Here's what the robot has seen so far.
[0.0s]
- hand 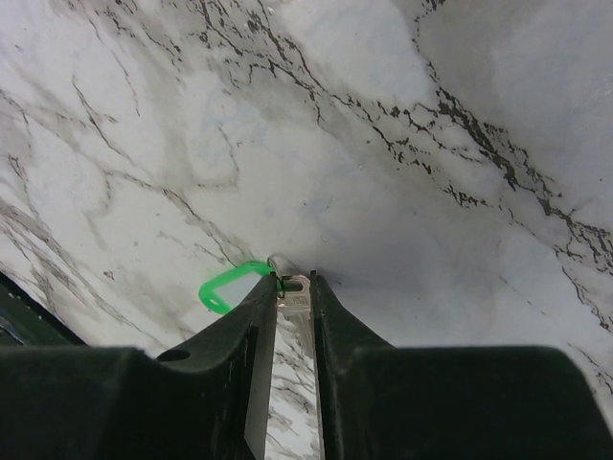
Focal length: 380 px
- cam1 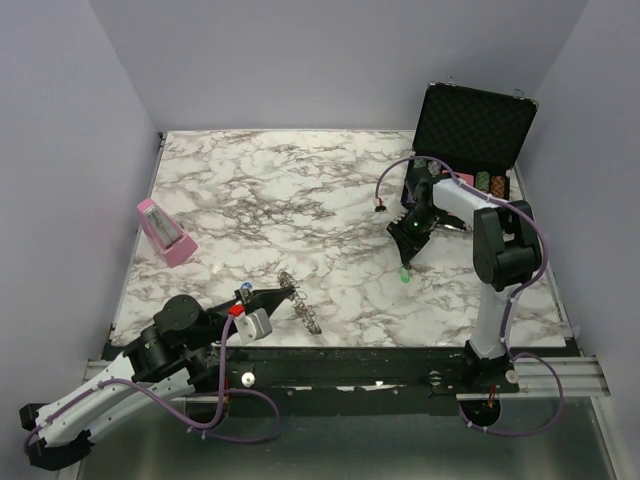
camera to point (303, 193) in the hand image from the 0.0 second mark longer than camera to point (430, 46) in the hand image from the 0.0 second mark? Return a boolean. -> true
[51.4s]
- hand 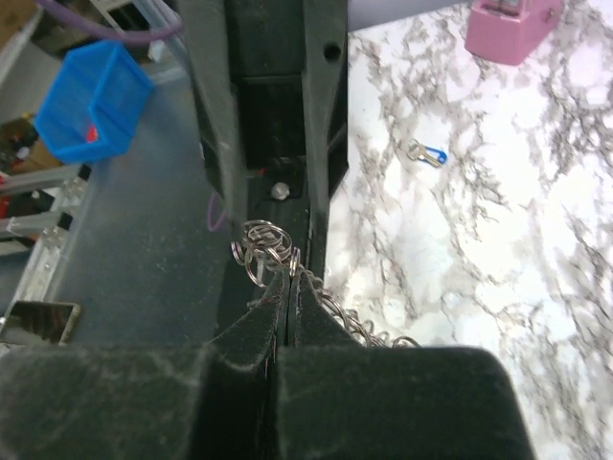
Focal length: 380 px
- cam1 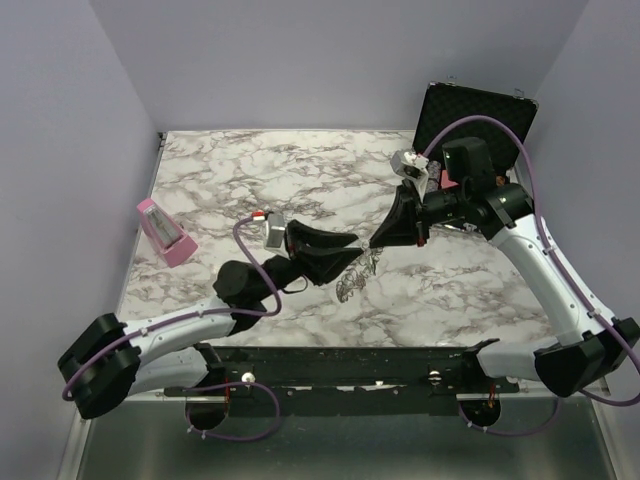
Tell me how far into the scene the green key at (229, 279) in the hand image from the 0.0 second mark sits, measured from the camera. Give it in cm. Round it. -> Roughly 17cm.
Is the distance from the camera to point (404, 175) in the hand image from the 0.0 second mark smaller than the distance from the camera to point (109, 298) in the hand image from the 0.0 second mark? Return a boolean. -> true
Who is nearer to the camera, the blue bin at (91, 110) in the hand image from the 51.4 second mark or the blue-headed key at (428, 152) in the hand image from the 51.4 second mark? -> The blue-headed key, by the look of it.
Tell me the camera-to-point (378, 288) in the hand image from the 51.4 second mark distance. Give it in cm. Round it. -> The depth is 47cm.
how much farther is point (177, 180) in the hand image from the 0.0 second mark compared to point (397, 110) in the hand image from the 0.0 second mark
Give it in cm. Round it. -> 4cm farther.
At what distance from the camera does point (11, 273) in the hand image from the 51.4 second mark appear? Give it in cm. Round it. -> 84cm or so.
